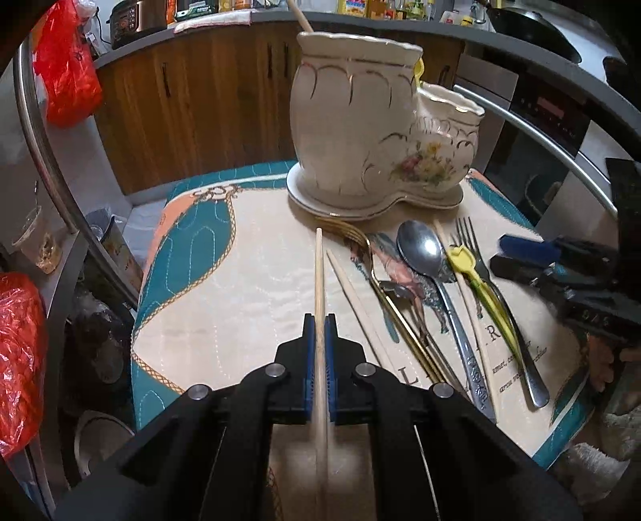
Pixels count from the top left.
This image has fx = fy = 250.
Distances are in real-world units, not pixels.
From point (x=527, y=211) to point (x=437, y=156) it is 43.8 cm.
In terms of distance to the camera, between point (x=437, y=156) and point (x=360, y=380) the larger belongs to point (x=437, y=156).
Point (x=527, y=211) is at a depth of 39.4 cm.
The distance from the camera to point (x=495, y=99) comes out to 36.0 cm.
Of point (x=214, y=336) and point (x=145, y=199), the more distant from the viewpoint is point (x=145, y=199).
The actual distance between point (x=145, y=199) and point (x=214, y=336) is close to 120.6 cm.
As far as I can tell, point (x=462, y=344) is 14.3 cm from the camera.
